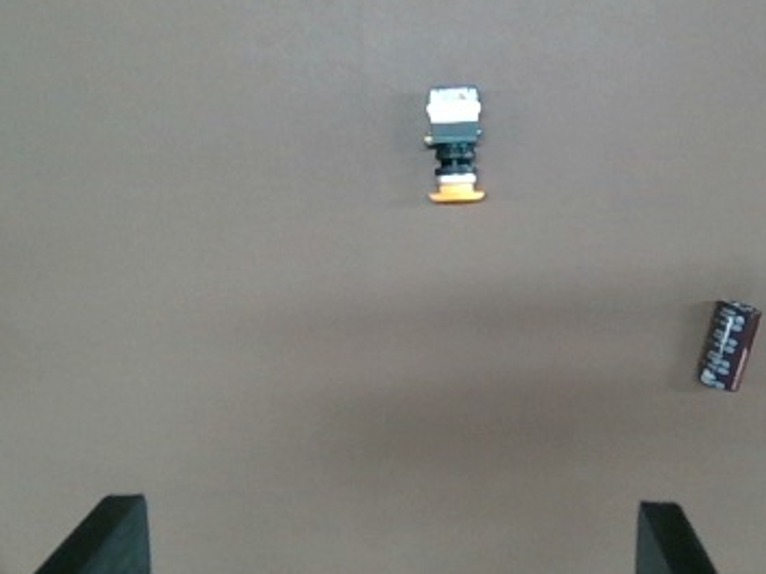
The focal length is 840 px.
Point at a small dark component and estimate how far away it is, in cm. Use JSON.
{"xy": [732, 334], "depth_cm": 60.0}
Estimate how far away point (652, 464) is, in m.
0.64
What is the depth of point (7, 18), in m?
0.61
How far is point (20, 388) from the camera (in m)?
0.64
